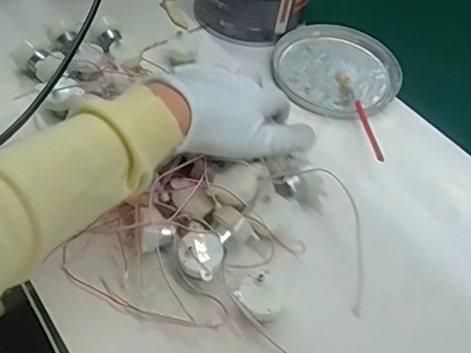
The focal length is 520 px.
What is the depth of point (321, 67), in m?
0.539
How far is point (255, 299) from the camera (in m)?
0.343
